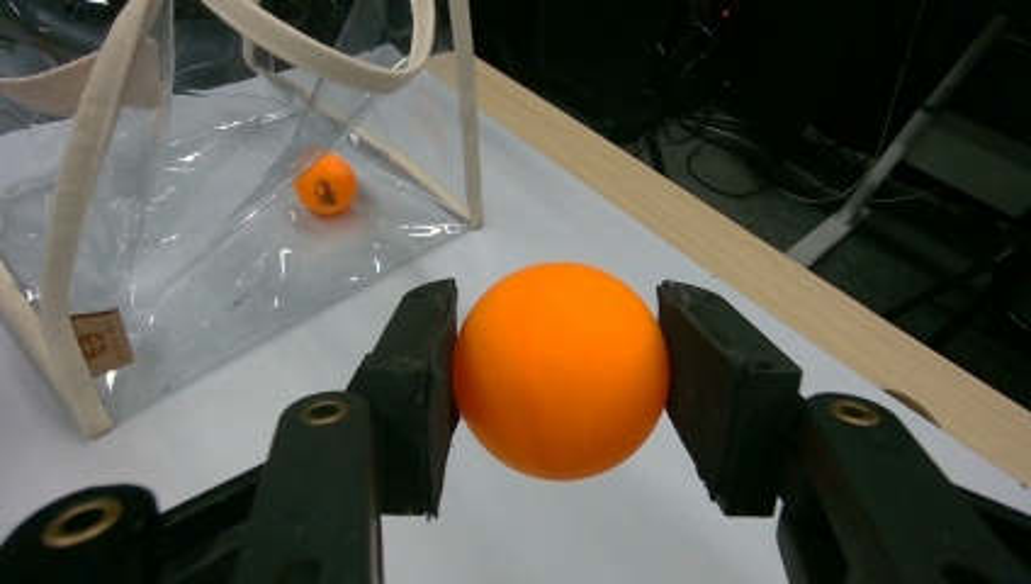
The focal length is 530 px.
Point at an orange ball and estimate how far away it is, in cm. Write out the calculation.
Location: (327, 183)
Opposite edges: (307, 205), (350, 170)
Apparent span = √((350 − 307)² + (205 − 170)²) = 55 px
Actual span ≈ 3.7 cm
Depth = focal length × actual span ÷ apparent span = 530 × 3.7 ÷ 55 = 35.7 cm
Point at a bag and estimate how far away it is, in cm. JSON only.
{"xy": [168, 254], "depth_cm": 32.1}
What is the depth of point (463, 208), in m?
0.38
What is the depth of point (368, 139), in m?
0.41
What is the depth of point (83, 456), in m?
0.24
